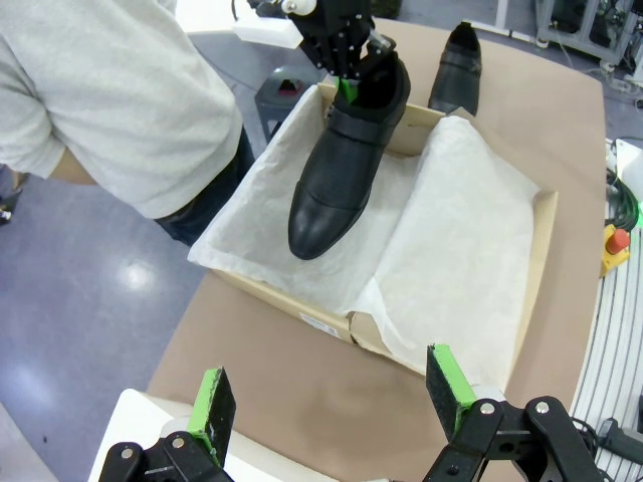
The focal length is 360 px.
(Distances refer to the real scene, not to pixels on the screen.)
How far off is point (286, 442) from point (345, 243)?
30.6 cm

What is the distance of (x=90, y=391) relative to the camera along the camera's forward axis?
60.79 inches

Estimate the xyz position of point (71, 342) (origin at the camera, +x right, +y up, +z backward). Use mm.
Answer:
(-1415, -543, -1676)

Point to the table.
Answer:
(251, 372)

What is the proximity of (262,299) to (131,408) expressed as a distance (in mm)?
235

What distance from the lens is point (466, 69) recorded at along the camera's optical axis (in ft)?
1.872

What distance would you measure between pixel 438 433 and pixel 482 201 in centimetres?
32.4

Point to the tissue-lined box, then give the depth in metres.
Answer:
(301, 312), 0.425 metres

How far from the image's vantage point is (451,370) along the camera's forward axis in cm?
11.4

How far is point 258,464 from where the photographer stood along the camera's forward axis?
1.133 feet

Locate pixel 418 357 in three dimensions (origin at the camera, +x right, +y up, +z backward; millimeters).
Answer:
(111, -128, -397)

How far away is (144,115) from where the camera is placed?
0.543 meters

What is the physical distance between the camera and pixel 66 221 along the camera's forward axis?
2.040m

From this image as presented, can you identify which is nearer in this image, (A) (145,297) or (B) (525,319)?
(B) (525,319)

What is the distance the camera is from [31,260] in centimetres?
198.4

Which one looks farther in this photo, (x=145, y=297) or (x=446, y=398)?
(x=145, y=297)

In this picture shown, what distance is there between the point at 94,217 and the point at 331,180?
2.150 metres

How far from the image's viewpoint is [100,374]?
1.576 meters

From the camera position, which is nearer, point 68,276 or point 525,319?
point 525,319
